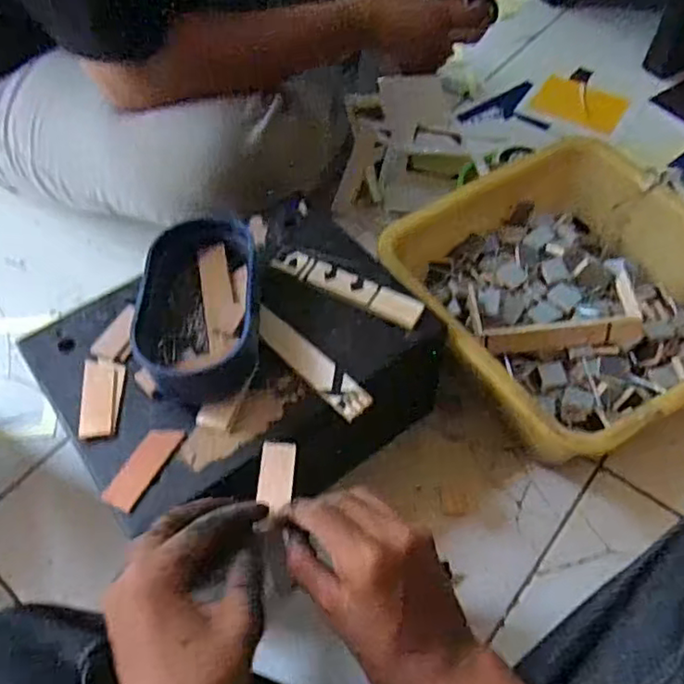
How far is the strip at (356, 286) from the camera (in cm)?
51.7
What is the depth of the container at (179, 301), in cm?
48.2
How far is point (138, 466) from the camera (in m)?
0.422
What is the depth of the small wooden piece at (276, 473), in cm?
42.8
